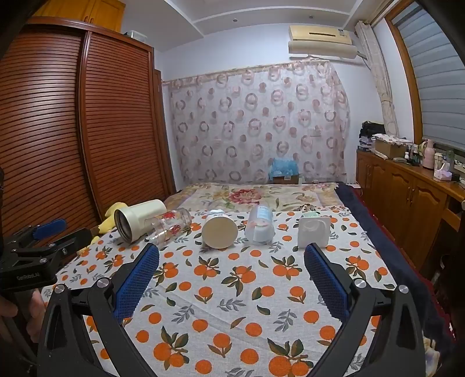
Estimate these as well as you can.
For the white paper cup near (220, 230), is its width over 3.3 cm? Answer yes or no.

yes

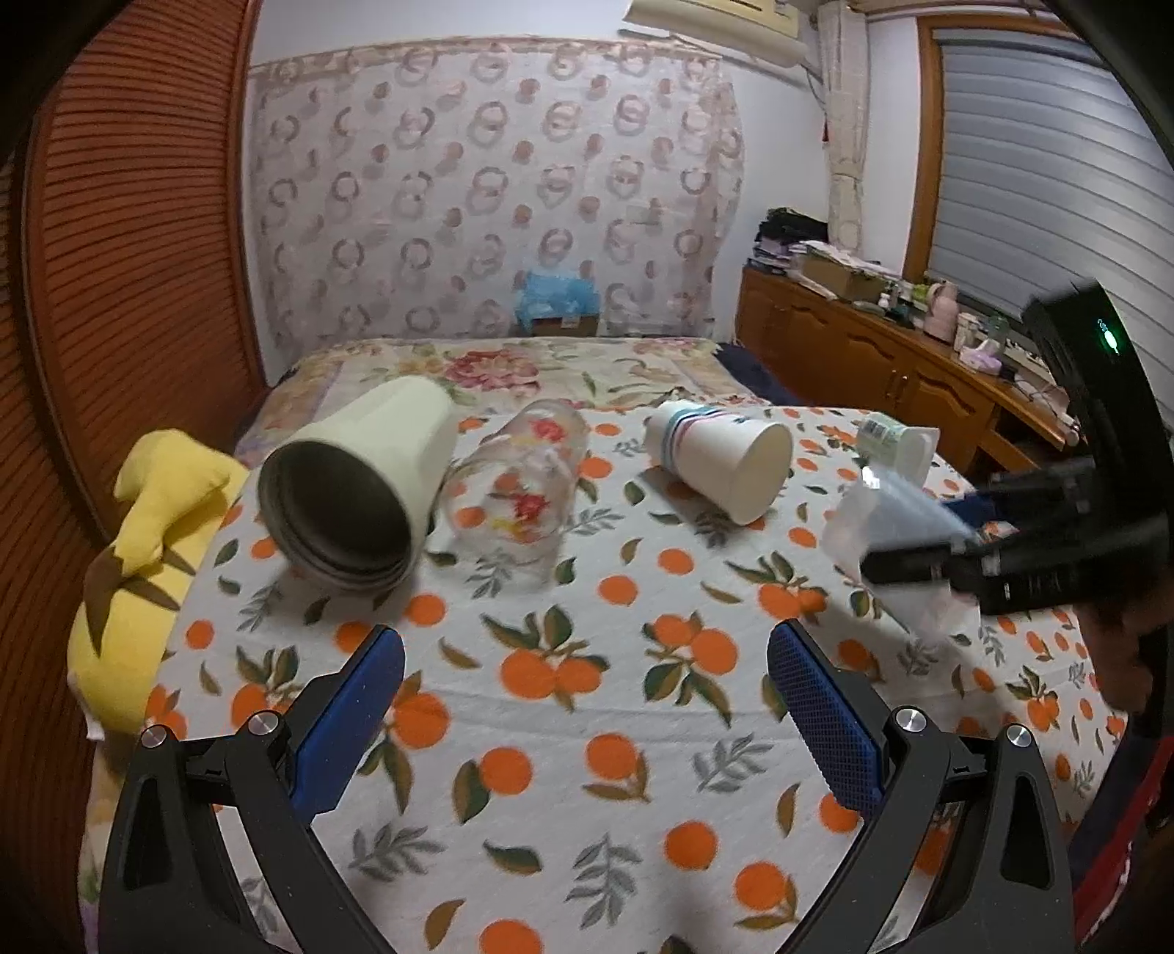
For the paper cup near (731, 459), is its width over 2 cm? Answer yes or no.

yes

